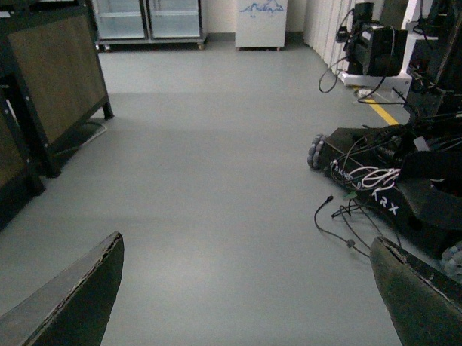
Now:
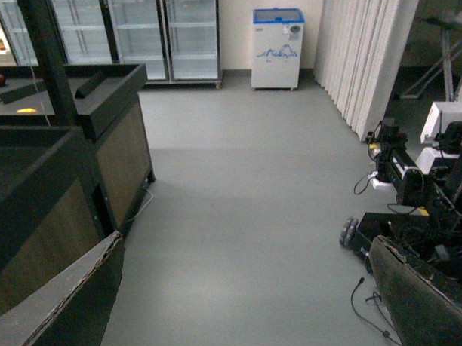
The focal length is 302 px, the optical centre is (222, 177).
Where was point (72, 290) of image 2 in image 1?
on the gripper
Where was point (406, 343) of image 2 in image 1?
on the gripper
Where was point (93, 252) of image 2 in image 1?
on the gripper
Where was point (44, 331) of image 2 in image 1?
on the gripper
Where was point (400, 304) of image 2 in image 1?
on the gripper
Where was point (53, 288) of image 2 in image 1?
on the gripper
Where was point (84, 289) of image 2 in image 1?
on the gripper
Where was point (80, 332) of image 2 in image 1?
on the gripper
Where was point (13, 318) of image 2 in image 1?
on the gripper
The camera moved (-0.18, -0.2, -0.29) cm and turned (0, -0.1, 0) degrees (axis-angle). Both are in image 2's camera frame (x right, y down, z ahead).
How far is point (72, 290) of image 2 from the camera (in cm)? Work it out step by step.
Same point in image 1: it moves with the camera, so can't triangulate
Depth by eye ≈ 7.1 cm
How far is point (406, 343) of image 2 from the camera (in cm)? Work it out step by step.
Same point in image 1: it moves with the camera, so can't triangulate
Depth by eye ≈ 8.4 cm
